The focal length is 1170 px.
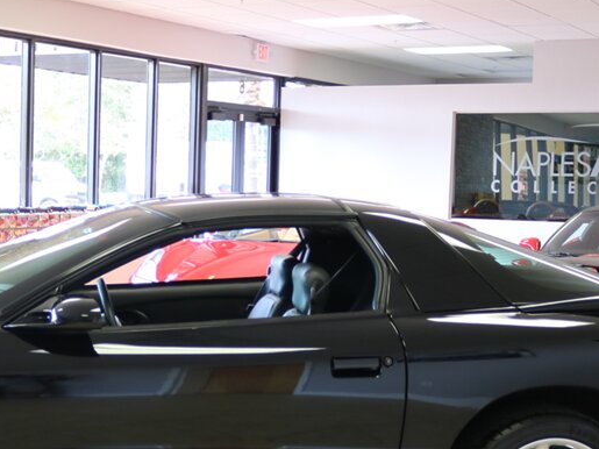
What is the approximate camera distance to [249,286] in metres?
4.50

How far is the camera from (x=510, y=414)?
3587 mm

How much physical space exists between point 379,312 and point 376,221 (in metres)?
0.31

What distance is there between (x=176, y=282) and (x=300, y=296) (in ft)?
3.16

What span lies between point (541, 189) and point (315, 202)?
406 inches

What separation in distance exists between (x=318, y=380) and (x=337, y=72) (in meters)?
13.5

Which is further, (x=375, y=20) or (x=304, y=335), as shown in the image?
(x=375, y=20)

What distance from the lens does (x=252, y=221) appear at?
144 inches

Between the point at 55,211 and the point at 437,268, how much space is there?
8.23 metres

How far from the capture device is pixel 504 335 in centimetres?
357

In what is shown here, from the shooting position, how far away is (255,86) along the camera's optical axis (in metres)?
15.2

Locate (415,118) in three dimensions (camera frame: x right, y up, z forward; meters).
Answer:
(1.38, 1.27, 14.39)

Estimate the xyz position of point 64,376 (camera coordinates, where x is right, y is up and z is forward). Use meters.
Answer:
(-0.67, -0.43, 3.28)

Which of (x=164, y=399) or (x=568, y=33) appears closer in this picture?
(x=164, y=399)

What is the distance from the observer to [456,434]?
3507mm

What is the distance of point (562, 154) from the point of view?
13594 mm

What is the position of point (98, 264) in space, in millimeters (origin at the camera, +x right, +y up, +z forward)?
(-596, -118, 3438)

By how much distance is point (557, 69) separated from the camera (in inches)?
537

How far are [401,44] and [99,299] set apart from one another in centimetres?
1157

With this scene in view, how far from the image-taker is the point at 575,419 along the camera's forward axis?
3598mm
